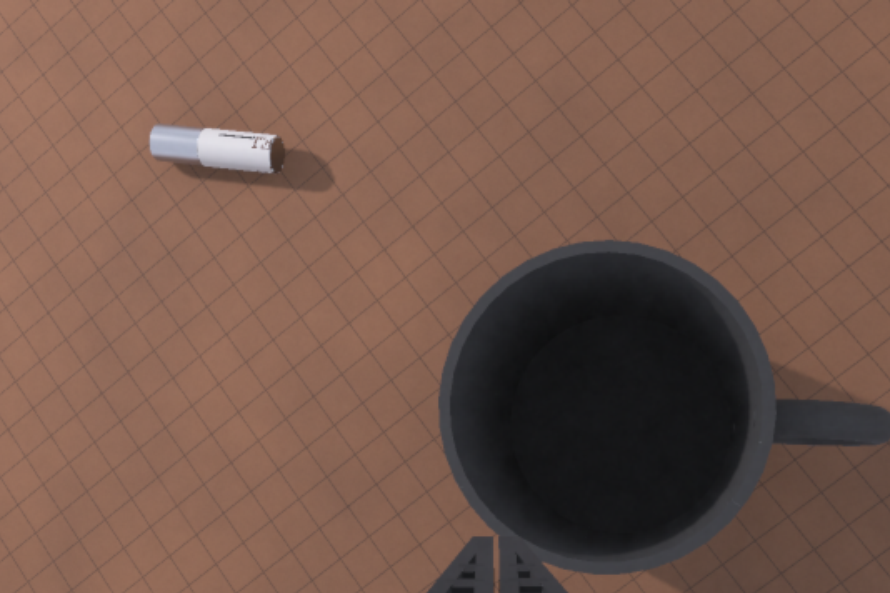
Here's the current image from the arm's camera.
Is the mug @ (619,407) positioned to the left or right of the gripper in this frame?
Right.
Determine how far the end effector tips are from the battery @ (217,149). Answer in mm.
About 249 mm.
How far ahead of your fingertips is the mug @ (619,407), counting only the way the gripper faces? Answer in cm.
About 16.6 cm.
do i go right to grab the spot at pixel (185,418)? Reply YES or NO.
NO.
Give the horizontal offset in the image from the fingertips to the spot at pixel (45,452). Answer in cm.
17.9 cm to the left.
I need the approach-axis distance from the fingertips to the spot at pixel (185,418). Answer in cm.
About 19.6 cm.
